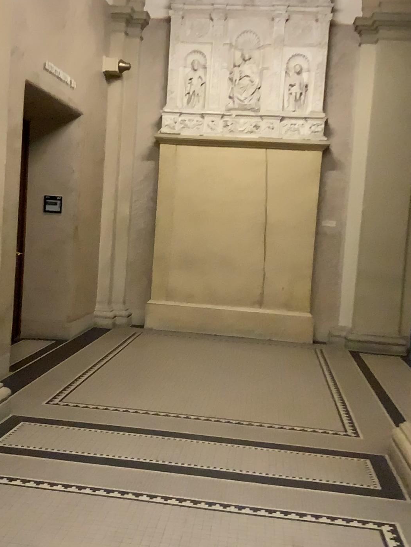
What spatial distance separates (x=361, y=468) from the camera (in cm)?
404

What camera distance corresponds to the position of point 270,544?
2997 mm

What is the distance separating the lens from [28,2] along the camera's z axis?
4.57 m

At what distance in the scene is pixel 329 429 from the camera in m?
4.64

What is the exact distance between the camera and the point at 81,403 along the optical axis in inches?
190

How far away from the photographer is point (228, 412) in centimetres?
484

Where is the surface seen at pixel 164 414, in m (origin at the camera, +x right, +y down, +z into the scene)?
(-0.31, 1.05, 4.72)

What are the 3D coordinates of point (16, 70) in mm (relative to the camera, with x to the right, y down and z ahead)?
(-1351, -1452, 4420)

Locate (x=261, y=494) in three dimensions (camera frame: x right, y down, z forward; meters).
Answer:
(0.31, 1.23, 3.55)

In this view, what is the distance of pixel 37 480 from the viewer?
3.51m

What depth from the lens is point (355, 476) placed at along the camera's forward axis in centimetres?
388

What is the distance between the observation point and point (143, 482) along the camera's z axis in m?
3.59
